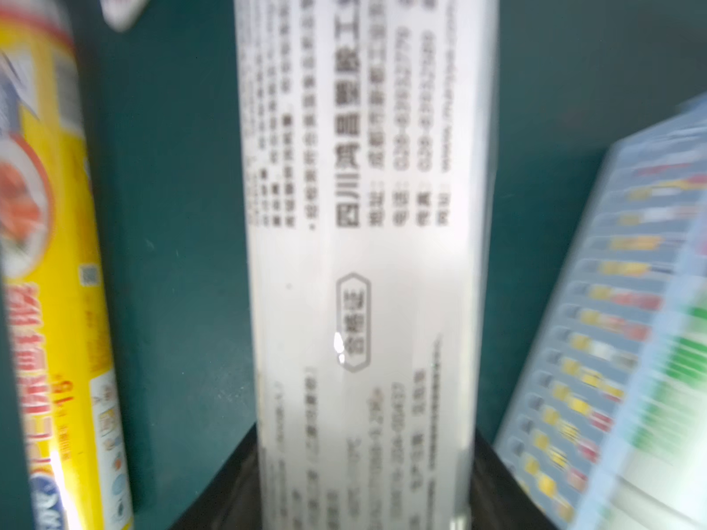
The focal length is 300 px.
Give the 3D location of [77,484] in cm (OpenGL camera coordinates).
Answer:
(-14.8, -11.1, -16.8)

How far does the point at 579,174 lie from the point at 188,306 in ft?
0.91

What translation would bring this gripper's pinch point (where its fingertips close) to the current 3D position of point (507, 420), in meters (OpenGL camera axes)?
(0.101, -0.050, -0.103)

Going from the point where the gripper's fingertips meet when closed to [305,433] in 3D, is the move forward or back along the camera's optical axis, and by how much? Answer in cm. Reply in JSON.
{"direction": "back", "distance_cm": 3.8}

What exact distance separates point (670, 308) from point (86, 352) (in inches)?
11.37

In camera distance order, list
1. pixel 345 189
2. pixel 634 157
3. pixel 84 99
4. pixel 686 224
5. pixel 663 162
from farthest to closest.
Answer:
1. pixel 84 99
2. pixel 634 157
3. pixel 663 162
4. pixel 686 224
5. pixel 345 189

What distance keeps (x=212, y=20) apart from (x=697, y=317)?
31.0cm

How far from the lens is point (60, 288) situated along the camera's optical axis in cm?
16.3

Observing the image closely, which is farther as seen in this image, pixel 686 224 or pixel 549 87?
pixel 549 87

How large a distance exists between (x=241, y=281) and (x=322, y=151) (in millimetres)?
165

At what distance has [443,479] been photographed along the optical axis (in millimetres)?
61

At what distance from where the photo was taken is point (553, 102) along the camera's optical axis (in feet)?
0.65

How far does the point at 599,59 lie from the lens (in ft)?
0.64

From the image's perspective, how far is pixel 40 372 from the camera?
16.2cm

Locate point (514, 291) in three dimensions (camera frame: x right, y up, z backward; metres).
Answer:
(0.113, -0.017, -0.204)

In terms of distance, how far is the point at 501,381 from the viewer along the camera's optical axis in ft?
0.68

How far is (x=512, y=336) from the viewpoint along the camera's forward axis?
0.674ft

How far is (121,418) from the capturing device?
201mm

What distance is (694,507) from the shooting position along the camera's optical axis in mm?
123

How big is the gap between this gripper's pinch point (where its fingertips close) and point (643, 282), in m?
0.14

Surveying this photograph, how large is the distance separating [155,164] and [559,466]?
0.28 meters

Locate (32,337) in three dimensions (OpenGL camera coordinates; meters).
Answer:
(-0.166, -0.035, -0.161)

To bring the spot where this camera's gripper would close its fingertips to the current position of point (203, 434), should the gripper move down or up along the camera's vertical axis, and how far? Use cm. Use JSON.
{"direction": "down", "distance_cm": 5.6}

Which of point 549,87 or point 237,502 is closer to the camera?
point 237,502

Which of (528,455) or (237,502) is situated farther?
(528,455)

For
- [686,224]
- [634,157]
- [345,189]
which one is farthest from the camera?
[634,157]

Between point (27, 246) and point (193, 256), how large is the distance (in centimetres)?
7.4
